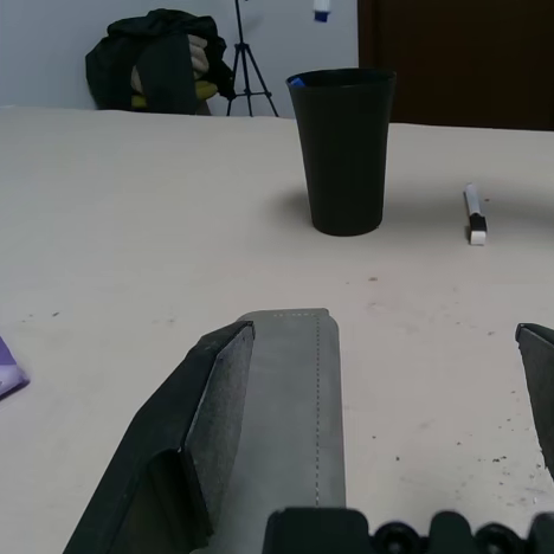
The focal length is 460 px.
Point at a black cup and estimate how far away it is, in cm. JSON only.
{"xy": [342, 105], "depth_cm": 31.1}
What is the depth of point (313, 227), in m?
0.391
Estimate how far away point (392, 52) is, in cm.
203.3
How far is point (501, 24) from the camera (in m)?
1.871
